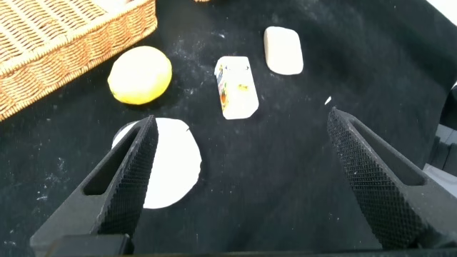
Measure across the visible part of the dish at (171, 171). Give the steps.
True span ≈ 10.2 cm
Edge pixels: (169, 205), (181, 120)
Apparent span = √((181 - 169)² + (205 - 120)²) = 86 px
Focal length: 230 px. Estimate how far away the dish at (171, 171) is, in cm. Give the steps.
Depth = focal length × true span / apparent span = 230 × 10.2 / 86 = 27.3 cm
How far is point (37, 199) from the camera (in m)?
0.242
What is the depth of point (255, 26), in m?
0.411
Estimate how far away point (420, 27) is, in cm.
53.5
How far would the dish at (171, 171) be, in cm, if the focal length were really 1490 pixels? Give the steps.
Depth = focal length × true span / apparent span = 1490 × 10.2 / 86 = 176.7 cm
